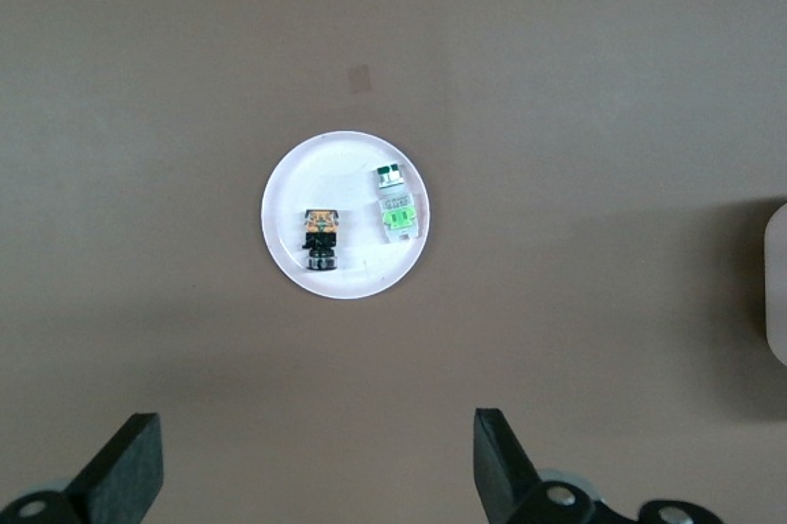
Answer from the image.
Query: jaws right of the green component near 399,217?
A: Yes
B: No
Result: B
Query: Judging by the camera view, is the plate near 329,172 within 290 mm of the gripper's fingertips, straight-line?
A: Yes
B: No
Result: B
